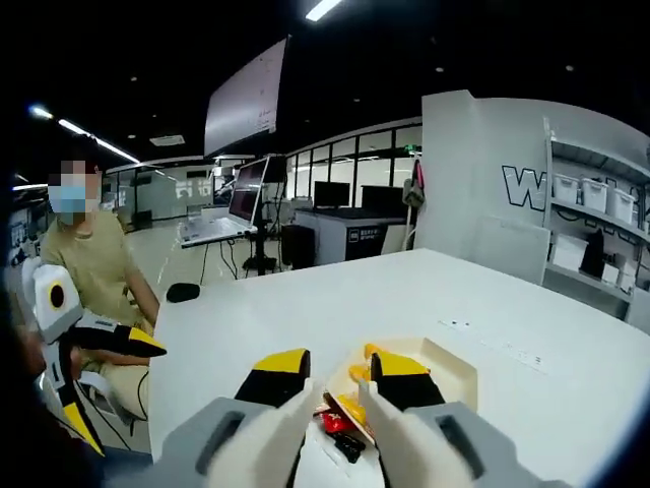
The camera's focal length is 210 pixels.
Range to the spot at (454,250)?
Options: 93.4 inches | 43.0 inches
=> 93.4 inches
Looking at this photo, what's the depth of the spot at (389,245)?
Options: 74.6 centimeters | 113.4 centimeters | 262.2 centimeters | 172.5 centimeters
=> 262.2 centimeters
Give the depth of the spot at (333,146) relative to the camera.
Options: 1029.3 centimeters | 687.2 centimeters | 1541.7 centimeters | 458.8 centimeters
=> 458.8 centimeters
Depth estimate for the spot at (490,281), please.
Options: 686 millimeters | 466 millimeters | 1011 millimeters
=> 686 millimeters
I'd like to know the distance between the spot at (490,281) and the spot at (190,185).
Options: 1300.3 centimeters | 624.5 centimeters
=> 624.5 centimeters
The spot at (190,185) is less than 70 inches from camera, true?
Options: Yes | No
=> No
